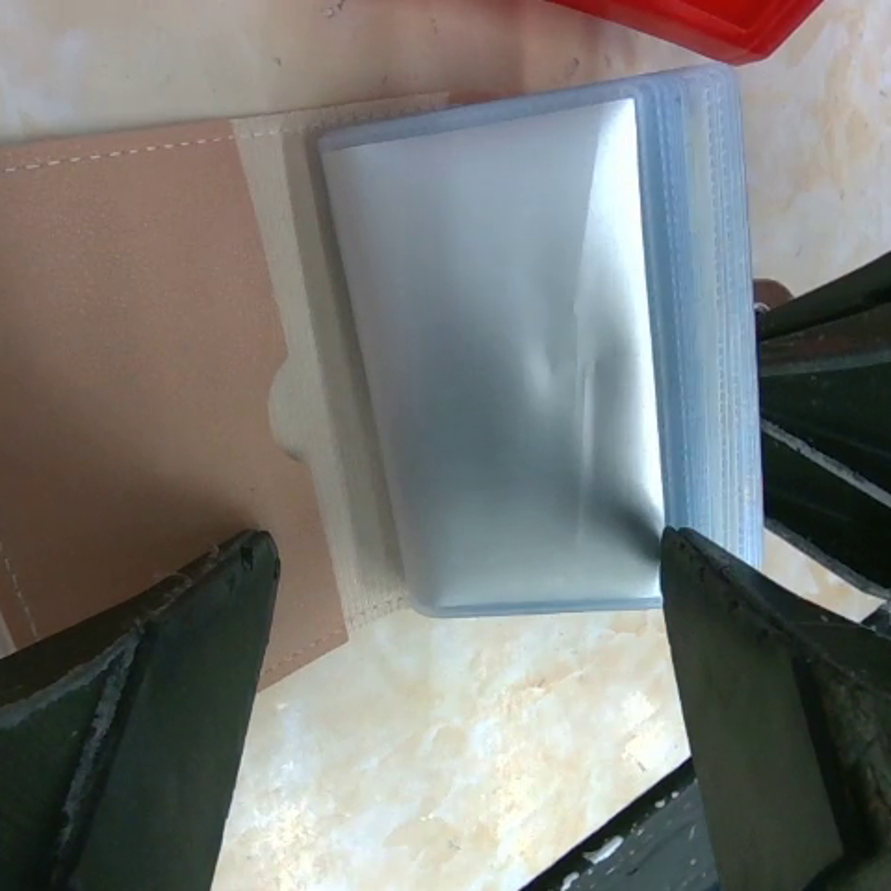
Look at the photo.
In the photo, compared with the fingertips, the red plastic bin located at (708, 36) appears higher.
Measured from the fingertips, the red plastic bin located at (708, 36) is 119 mm away.
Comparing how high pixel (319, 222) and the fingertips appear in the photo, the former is higher.
